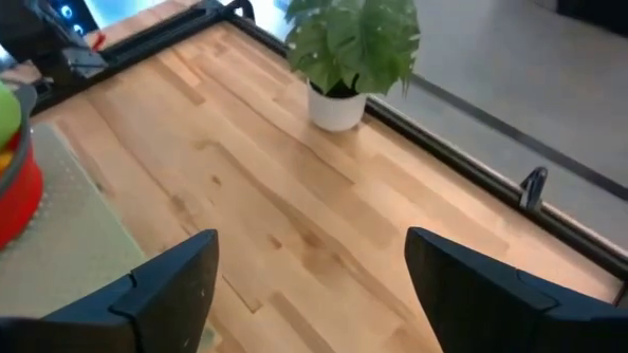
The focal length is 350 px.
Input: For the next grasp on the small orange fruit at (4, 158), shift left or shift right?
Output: left
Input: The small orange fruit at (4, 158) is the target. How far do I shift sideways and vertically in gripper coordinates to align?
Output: left 255mm, down 23mm
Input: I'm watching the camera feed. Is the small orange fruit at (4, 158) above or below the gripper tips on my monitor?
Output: above
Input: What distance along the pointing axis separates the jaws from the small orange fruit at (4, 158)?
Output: around 188mm
